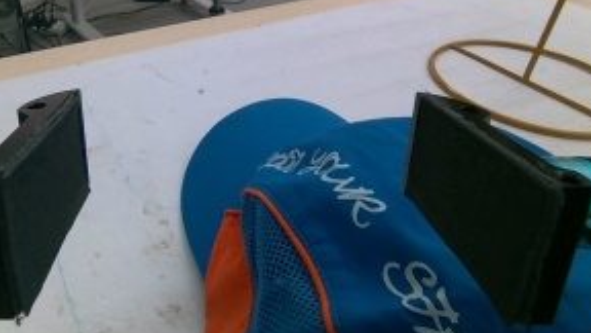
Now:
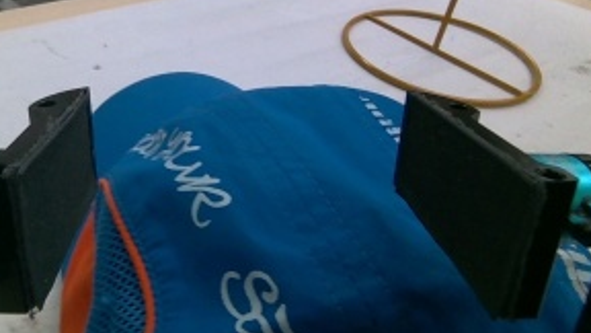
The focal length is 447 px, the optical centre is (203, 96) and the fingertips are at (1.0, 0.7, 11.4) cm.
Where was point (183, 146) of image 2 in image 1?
[334, 164]
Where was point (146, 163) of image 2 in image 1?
[295, 177]
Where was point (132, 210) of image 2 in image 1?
[294, 214]
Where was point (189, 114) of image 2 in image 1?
[323, 137]
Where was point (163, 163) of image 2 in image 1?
[317, 177]
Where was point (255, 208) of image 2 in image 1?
[407, 214]
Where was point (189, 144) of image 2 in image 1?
[339, 162]
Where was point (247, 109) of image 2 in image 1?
[384, 135]
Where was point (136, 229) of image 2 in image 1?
[299, 228]
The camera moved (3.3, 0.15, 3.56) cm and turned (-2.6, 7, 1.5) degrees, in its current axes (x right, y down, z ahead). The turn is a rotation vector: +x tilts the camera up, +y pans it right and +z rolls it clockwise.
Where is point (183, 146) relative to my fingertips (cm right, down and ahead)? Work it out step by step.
In image 1: (334, 164)
Lens distortion: small
Corrected for the turn = (334, 164) rotated by (2.6, -7, -1.5) degrees = (277, 139)
Parallax in x = 277 - 183 = 94 px
Pixels from centre = 277 - 203 = 74 px
Depth = (focal length × move right - pixels from centre × move ahead) / parallax = (447 × 3.3 - 74 × 3.56) / 94 = (1475.1 - 263.44) / 94 = 1211.66 / 94 = 12.9 cm
Right of the camera = (x - centre x) × depth / focal length = (183 - 203) × 12.9 / 447 = -0.6 cm
Down from the camera = (y - centre y) × depth / focal length = (146 - 96) × 12.9 / 447 = 1.4 cm
From the fingertips = (right, down, depth) - fingertips = (-0.6, 1.4, 12.9) - (1.0, 0.7, 11.4) = (-1.6, 0.7, 1.5) cm
If I closed now, would that point be between the fingertips? maybe
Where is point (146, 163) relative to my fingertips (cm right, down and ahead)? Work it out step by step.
In image 1: (295, 177)
Lens distortion: small
Corrected for the turn = (295, 177) rotated by (2.6, -7, -1.5) degrees = (241, 153)
Parallax in x = 241 - 146 = 95 px
Pixels from centre = 241 - 203 = 38 px
Depth = (focal length × move right - pixels from centre × move ahead) / parallax = (447 × 3.3 - 38 × 3.56) / 95 = (1475.1 - 135.28) / 95 = 1339.82 / 95 = 14.1 cm
Right of the camera = (x - centre x) × depth / focal length = (146 - 203) × 14.1 / 447 = -1.8 cm
Down from the camera = (y - centre y) × depth / focal length = (163 - 96) × 14.1 / 447 = 2.1 cm
From the fingertips = (right, down, depth) - fingertips = (-1.8, 2.1, 14.1) - (1.0, 0.7, 11.4) = (-2.8, 1.4, 2.7) cm
If I closed now, would that point be between the fingertips? no
